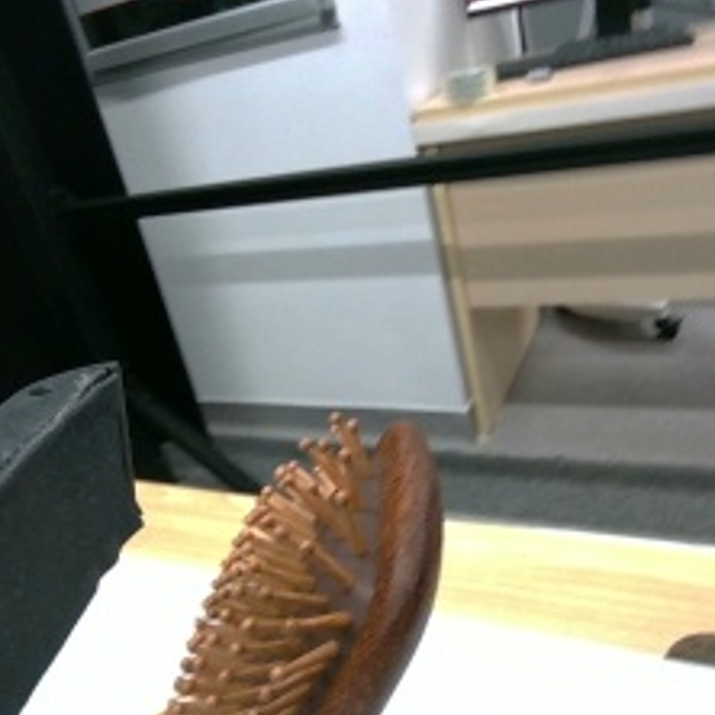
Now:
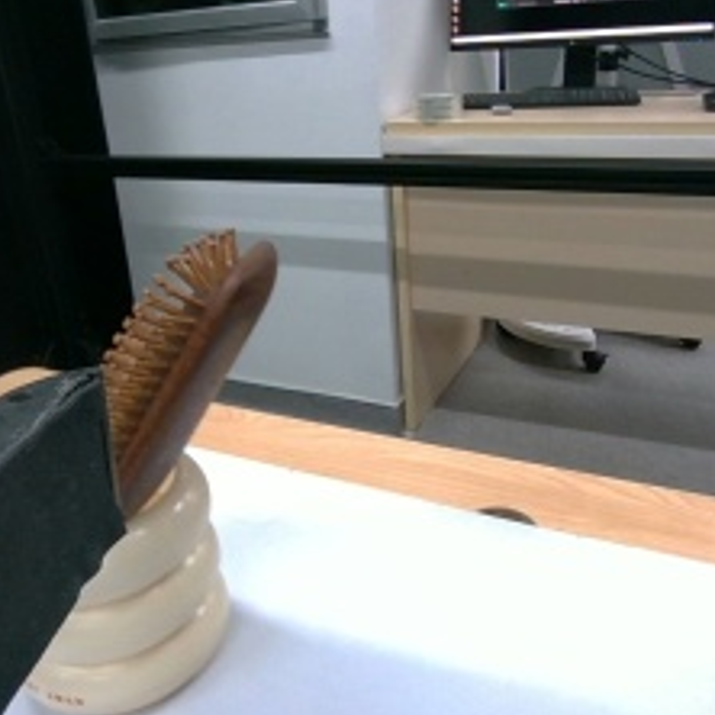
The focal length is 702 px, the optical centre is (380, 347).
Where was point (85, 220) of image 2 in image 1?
[111, 266]
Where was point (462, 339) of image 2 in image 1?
[521, 325]
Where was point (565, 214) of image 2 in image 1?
[628, 181]
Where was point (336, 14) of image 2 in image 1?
[344, 1]
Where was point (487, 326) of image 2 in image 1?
[546, 307]
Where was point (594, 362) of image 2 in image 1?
[667, 329]
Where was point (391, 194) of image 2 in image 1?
[431, 188]
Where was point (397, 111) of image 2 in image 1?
[424, 96]
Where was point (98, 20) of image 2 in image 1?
[91, 51]
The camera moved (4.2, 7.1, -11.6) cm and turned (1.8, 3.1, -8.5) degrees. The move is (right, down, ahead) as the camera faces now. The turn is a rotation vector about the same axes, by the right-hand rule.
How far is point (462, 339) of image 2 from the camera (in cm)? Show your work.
Match in image 1: (521, 325)
Lens distortion: small
Without the rotation = (521, 325) rotated by (-1.8, -3.1, 8.5) degrees = (482, 365)
Shift in y = 365 - 339 = 26 px
Pixels from centre = 365 - 347 = 18 px
Depth = (focal length * move down - pixels from centre * move ahead) / shift = (702 * 7.1 - 18 * (-11.6)) / 26 = (4984.2 - (-208.8)) / 26 = 5193 / 26 = 199.7 cm
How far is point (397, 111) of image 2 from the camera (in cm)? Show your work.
Match in image 1: (424, 96)
Lens distortion: small
Without the rotation = (424, 96) rotated by (-1.8, -3.1, 8.5) degrees = (420, 128)
Shift in x = 420 - 397 = 23 px
Pixels from centre = 420 - 380 = 40 px
Depth = (focal length * move right - pixels from centre * move ahead) / shift = (702 * 4.2 - 40 * (-11.6)) / 23 = (2948.4 - (-464)) / 23 = 3412.4 / 23 = 148.4 cm
